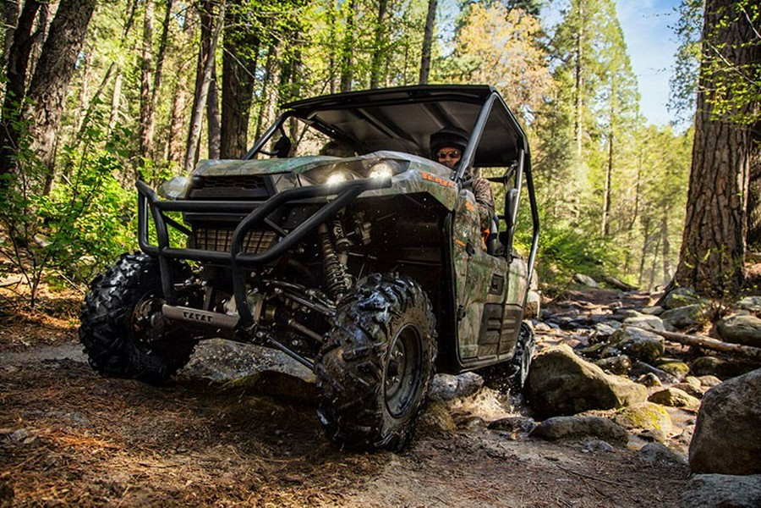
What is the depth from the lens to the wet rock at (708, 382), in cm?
646.9
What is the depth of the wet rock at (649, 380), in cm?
659.0
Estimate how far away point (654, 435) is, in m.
4.379
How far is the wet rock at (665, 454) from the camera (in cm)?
347.6
